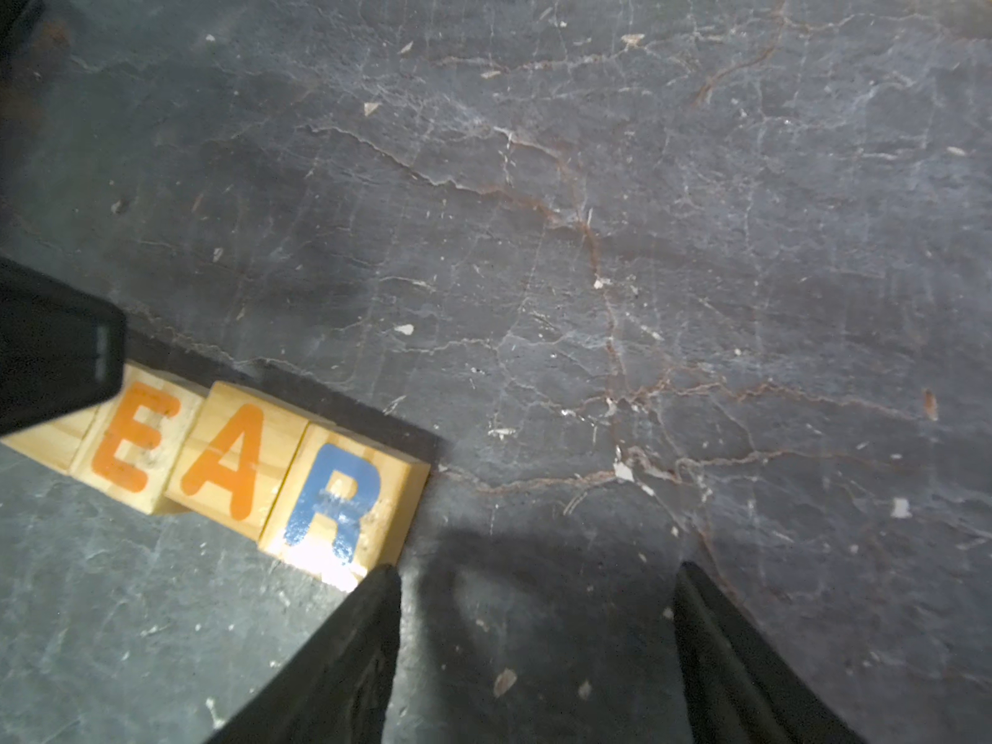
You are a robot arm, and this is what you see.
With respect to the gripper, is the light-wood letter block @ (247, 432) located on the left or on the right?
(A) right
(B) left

B

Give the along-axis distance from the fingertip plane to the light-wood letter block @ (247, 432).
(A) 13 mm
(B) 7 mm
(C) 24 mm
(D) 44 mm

C

